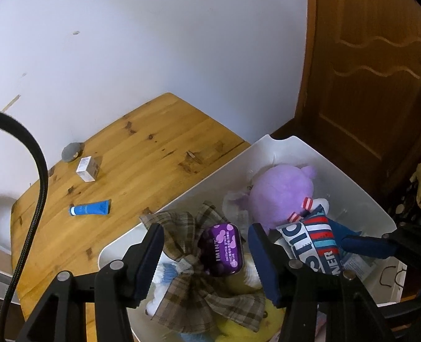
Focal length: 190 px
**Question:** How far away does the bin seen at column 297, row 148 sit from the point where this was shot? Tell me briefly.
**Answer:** Around 26.7 centimetres.

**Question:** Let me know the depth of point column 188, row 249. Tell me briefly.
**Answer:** The depth is 18.0 centimetres.

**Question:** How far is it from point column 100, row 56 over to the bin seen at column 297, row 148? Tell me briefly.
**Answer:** I'd say 49.2 centimetres.

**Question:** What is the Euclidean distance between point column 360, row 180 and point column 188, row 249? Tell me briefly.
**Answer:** About 133.2 centimetres.

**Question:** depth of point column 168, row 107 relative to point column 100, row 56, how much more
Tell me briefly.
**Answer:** Something like 13.9 centimetres.

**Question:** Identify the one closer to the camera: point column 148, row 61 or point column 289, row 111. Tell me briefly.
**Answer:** I'd say point column 148, row 61.

